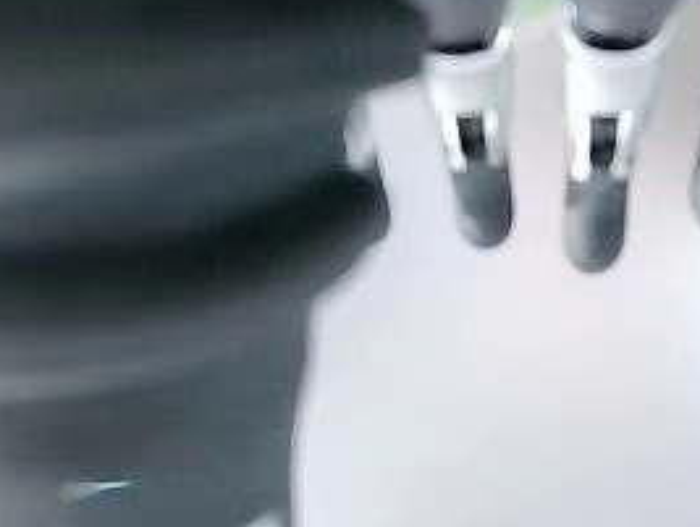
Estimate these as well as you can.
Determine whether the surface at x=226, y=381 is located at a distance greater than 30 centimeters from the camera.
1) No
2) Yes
1) No
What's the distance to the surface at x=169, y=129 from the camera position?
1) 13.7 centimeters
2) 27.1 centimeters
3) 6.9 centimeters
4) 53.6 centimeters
3) 6.9 centimeters
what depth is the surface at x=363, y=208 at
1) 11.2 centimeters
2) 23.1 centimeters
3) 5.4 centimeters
1) 11.2 centimeters
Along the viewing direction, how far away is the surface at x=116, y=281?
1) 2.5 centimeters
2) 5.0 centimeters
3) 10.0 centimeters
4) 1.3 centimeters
3) 10.0 centimeters
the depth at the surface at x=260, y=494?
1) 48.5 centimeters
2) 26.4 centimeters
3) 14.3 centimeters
3) 14.3 centimeters
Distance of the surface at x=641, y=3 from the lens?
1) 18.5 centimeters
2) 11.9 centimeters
2) 11.9 centimeters
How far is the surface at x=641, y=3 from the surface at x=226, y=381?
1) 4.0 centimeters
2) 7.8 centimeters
2) 7.8 centimeters
